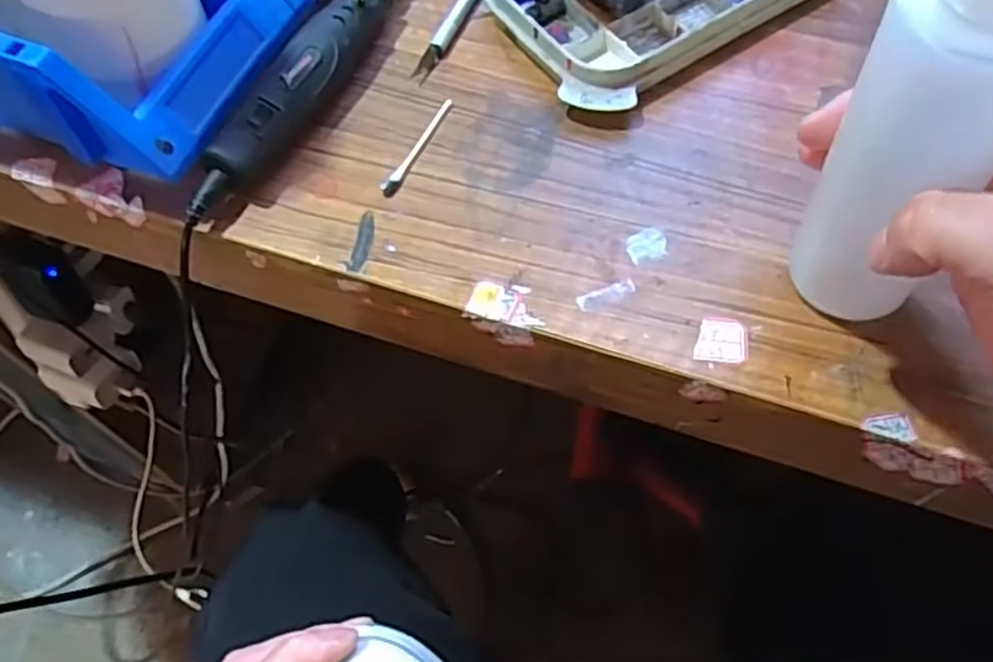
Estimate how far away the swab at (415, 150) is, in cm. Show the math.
Edges: (453, 102), (383, 196)
Actual size ≈ 5.4 cm
Size in the image = √((453 - 383)² + (196 - 102)²) = 117 px
Focal length ≈ 770 px
Distance from the camera = focal length × actual size / size in the image = 770 × 5.4 / 117 = 35.5 cm
